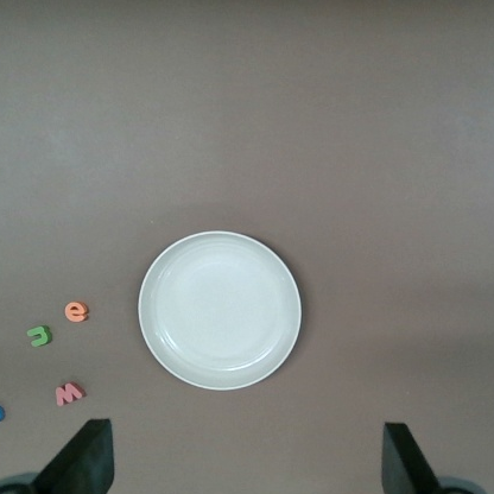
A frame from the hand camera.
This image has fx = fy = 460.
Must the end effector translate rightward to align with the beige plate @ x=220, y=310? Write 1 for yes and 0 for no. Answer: 0
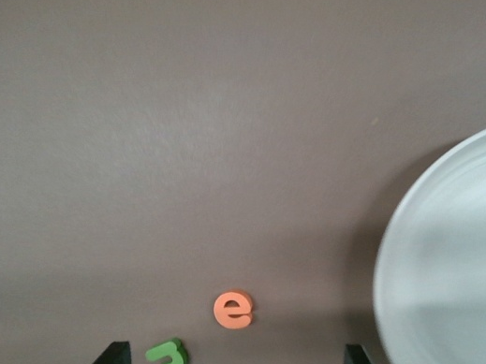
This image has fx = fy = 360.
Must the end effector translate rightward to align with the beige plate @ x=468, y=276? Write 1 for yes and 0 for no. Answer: 1
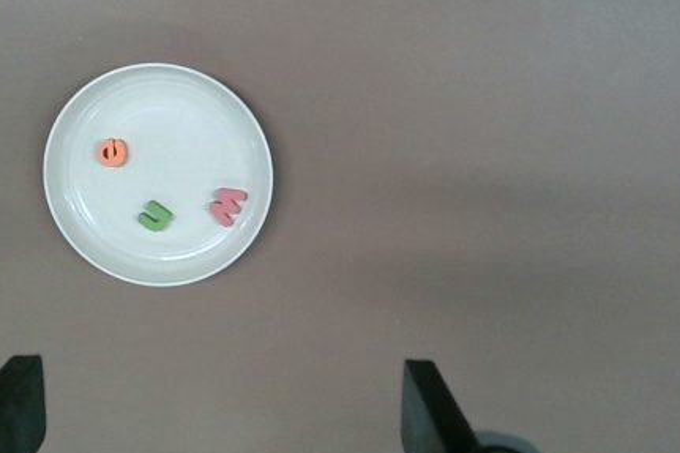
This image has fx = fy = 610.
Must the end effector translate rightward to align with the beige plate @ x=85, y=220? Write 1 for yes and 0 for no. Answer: 0
